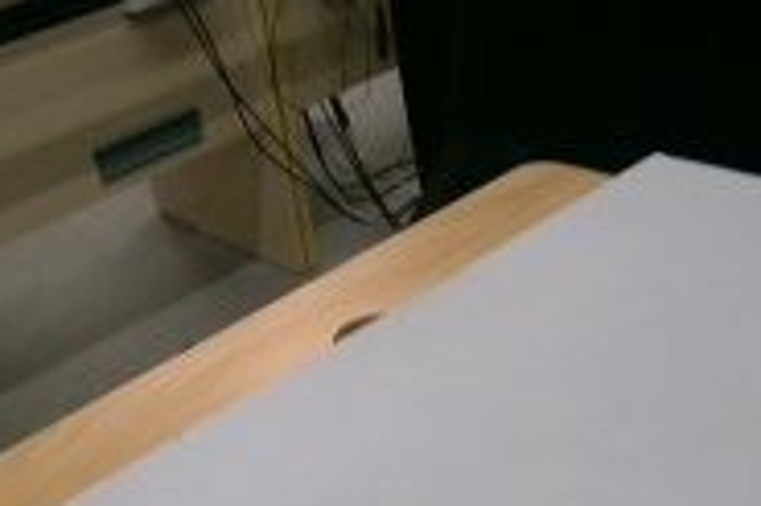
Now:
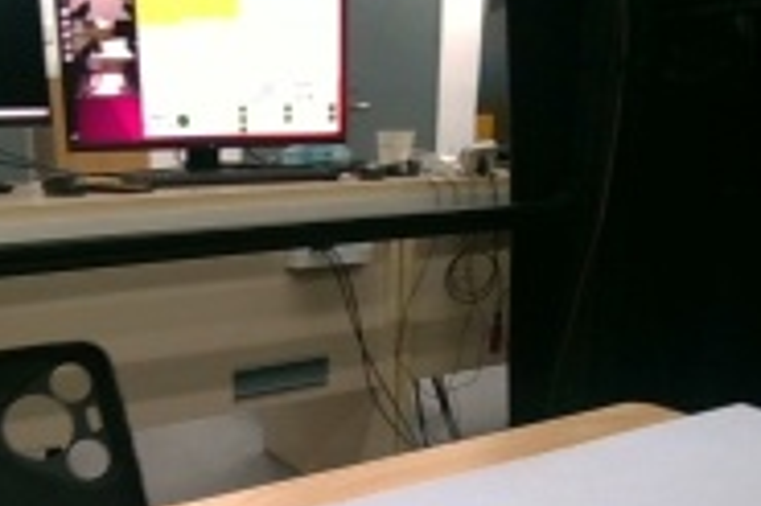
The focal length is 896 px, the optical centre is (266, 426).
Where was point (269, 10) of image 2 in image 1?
out of view
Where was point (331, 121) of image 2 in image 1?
out of view
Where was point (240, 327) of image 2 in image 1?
[87, 98]
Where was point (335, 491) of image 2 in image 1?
[185, 391]
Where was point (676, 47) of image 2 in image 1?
out of view
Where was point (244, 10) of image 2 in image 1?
out of view
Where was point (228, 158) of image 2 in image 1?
out of view
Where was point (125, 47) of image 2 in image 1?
out of view
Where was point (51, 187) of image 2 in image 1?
out of view
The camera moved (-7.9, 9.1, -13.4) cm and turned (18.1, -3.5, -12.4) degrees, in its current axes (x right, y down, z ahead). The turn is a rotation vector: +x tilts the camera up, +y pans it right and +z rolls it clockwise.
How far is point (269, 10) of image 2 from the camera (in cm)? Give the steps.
Same point in image 1: out of view, so can't triangulate
Estimated depth ~ 181.6 cm
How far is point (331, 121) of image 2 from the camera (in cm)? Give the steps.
Same point in image 1: out of view, so can't triangulate
Estimated depth ~ 192.4 cm
